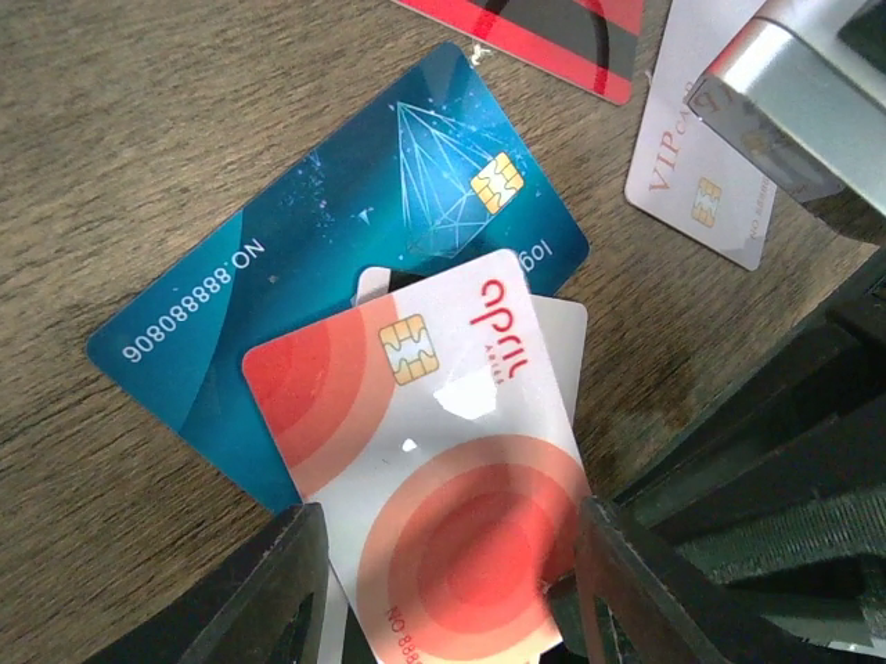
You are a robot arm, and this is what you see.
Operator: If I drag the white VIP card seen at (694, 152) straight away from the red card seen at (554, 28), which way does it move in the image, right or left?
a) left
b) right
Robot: b) right
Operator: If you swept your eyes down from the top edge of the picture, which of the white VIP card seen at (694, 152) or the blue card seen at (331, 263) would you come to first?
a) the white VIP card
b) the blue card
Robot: a) the white VIP card
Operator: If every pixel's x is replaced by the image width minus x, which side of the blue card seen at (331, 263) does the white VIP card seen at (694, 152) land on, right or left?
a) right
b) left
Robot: b) left
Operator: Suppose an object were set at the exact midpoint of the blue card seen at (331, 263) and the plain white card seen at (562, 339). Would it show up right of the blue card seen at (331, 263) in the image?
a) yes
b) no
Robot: a) yes
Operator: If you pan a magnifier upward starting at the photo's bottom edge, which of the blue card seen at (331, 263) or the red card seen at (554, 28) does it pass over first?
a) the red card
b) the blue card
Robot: b) the blue card
